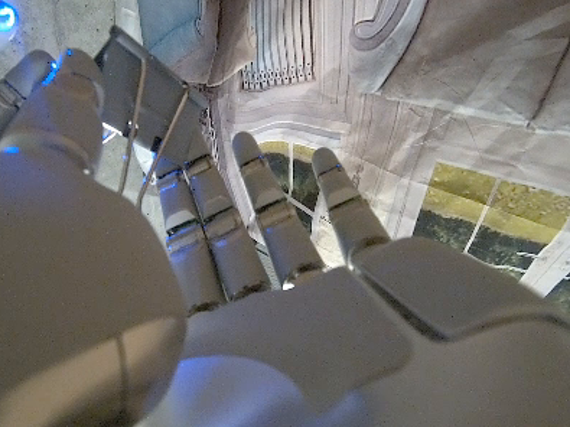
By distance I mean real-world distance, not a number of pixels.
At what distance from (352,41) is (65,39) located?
54.5 cm

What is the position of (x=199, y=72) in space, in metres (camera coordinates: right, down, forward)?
(-0.196, -0.292, 0.707)

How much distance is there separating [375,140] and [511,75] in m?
0.177

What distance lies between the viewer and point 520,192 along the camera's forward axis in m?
0.471

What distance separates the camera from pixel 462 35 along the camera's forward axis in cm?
47.2

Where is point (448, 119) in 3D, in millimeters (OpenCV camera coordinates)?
(217, -119, 493)

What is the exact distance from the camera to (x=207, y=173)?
0.141 m

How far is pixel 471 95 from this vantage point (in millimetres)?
475

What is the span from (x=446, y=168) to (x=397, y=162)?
6.6cm

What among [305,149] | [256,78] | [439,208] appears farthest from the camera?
[305,149]

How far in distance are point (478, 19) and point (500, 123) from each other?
4.86 inches

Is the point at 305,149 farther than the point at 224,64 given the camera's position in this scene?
Yes

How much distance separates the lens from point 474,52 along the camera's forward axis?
0.466 metres

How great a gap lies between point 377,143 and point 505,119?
0.535 ft

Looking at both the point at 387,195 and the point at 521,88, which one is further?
the point at 387,195

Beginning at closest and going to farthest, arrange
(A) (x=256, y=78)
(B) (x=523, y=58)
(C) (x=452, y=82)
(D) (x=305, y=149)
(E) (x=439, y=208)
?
(B) (x=523, y=58) → (C) (x=452, y=82) → (E) (x=439, y=208) → (A) (x=256, y=78) → (D) (x=305, y=149)

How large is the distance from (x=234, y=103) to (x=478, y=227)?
0.447m

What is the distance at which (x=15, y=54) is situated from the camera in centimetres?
50.5

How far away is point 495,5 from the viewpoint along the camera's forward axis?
1.474 feet

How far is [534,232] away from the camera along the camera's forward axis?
1.578ft

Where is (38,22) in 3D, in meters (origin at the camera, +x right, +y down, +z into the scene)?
(-0.453, -0.324, 0.523)

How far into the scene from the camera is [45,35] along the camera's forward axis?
541 mm

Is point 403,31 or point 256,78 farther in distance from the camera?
point 256,78
